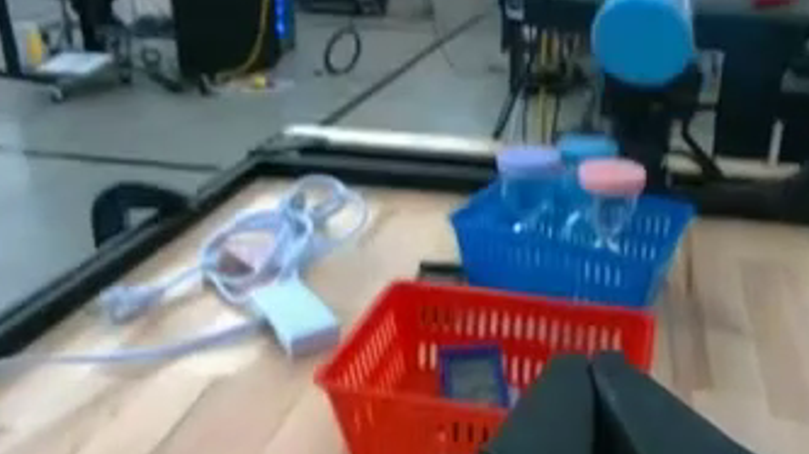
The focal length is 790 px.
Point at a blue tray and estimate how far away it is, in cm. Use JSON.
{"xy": [525, 260], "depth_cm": 53.9}
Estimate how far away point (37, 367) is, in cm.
46.4
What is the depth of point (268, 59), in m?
4.517
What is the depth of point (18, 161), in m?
3.234
